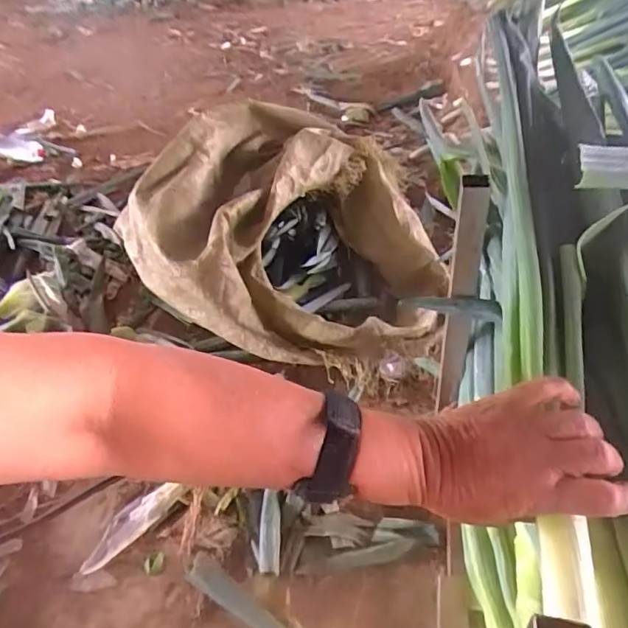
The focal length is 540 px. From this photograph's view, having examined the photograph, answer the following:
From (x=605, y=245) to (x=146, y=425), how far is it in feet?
1.13

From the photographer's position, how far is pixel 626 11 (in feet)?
5.31

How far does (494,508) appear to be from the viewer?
0.33m

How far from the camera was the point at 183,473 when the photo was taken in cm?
29.7

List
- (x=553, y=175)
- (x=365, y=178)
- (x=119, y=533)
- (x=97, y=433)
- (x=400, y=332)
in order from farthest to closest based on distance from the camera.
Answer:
(x=365, y=178)
(x=400, y=332)
(x=119, y=533)
(x=553, y=175)
(x=97, y=433)

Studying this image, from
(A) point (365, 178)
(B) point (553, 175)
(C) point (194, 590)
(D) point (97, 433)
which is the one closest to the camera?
(D) point (97, 433)

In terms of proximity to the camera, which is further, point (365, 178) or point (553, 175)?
point (365, 178)

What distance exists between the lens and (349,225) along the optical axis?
1.20 m

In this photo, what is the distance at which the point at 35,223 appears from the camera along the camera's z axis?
1.65 meters

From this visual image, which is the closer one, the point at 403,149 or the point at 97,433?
the point at 97,433

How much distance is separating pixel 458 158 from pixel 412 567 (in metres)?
0.51

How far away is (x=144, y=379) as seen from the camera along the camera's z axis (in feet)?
0.91

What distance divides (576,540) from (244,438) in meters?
0.21

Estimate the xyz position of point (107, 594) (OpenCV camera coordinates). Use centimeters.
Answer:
(-27.2, 36.9, 70.4)

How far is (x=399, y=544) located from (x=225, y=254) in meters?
0.54

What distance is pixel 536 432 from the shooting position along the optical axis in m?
0.33

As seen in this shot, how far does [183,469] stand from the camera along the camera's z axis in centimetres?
29.5

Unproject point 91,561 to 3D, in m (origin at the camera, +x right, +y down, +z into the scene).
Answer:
(-0.308, 0.341, 0.739)

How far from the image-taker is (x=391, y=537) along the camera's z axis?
2.345 ft

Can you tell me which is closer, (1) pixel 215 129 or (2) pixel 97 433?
(2) pixel 97 433

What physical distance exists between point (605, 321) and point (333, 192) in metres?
0.85

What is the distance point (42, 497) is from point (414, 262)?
0.78 meters

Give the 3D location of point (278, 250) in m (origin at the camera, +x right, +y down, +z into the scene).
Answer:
(-0.071, -0.128, 1.089)
